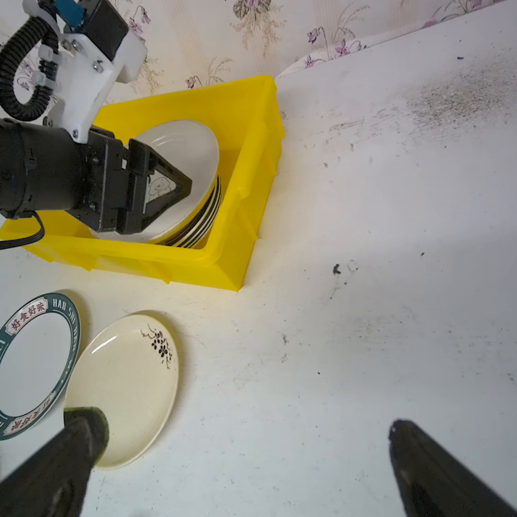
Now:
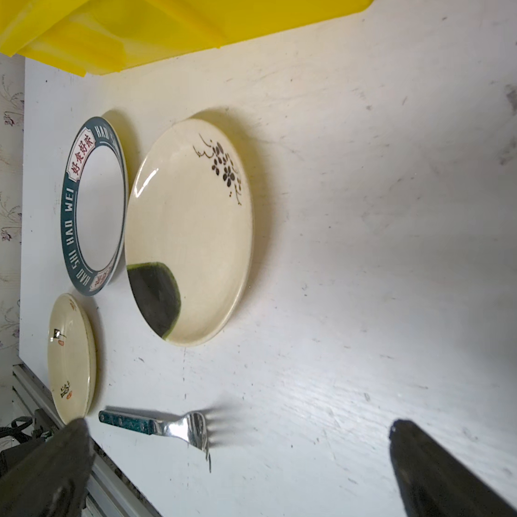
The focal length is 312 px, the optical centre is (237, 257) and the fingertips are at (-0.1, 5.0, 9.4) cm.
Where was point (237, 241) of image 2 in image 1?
[164, 391]
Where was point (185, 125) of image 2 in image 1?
[139, 316]
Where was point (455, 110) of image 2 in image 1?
[268, 339]
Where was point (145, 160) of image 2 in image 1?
[103, 331]
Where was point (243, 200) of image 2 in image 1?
[172, 366]
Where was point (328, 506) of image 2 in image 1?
out of view
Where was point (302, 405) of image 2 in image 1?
[195, 499]
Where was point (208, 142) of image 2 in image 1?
[153, 329]
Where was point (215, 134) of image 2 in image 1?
[159, 326]
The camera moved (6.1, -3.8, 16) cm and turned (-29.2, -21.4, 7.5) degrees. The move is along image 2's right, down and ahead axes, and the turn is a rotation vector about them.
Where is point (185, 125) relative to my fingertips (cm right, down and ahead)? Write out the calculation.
In image 1: (139, 316)
Lens distortion: small
Corrected for the turn = (139, 316) rotated by (29.2, 21.4, -7.5) degrees = (257, 157)
Shift in x = 257 - 185 = 72 px
Pixels from centre = 257 - 237 = 20 px
Depth = (focal length × move right - pixels from centre × move ahead) / shift = (312 × 6.1 - 20 × 16) / 72 = (1903.2 - 320) / 72 = 1583.2 / 72 = 22.0 cm
Right of the camera ≈ -3.7 cm
Down from the camera ≈ -8.7 cm
Offset = (right, down, depth) - fingertips = (-3.7, -8.7, 22.0) - (-0.1, 5.0, 9.4) = (-3.6, -13.7, 12.6) cm
Would the fingertips close on that exact spot? no
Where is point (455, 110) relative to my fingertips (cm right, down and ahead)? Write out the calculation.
In image 1: (268, 339)
Lens distortion: small
Corrected for the turn = (268, 339) rotated by (29.2, 21.4, -7.5) degrees = (400, 161)
Shift in x = 400 - 455 = -55 px
Pixels from centre = 400 - 237 = 163 px
Depth = (focal length × move right - pixels from centre × move ahead) / shift = (312 × 6.1 - 163 × 16) / (-55) = (1903.2 - 2608) / (-55) = -704.8 / (-55) = 12.8 cm
Right of the camera ≈ 8.9 cm
Down from the camera ≈ -5.7 cm
Offset = (right, down, depth) - fingertips = (8.9, -5.7, 12.8) - (-0.1, 5.0, 9.4) = (9.0, -10.7, 3.4) cm
Would the fingertips close on that exact spot? no
